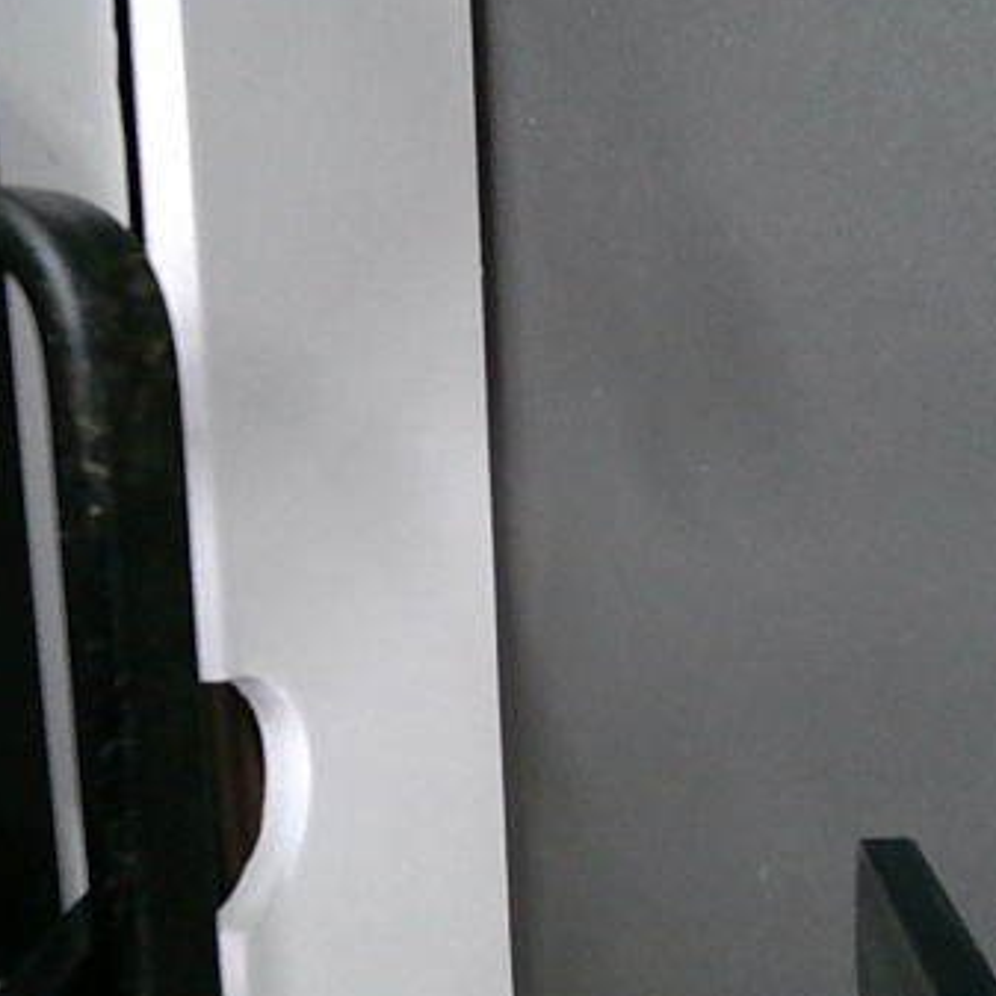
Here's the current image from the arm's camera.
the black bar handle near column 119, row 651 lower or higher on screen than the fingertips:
higher
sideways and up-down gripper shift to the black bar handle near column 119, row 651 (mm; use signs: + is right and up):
-37, 50
